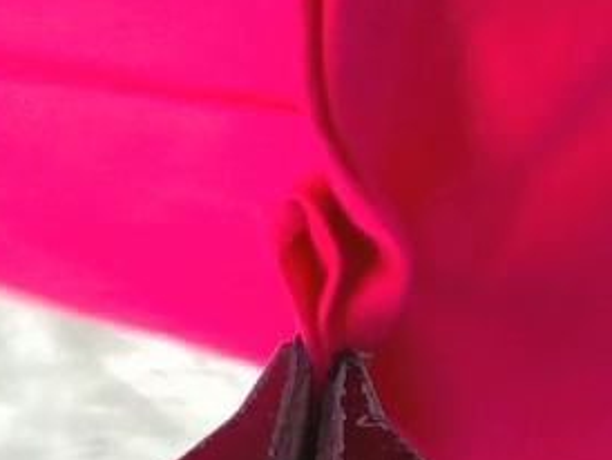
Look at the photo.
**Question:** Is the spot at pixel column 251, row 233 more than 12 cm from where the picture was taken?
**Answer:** Yes

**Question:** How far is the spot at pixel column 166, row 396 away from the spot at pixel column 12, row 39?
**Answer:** Approximately 12.1 cm

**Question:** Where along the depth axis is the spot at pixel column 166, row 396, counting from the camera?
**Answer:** Approximately 27.3 cm

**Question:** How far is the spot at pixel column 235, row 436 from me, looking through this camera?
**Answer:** Approximately 10.2 cm

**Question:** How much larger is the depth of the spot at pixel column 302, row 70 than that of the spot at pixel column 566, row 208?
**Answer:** Approximately 3.4 cm

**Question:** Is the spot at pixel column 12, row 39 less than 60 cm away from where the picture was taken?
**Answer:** Yes

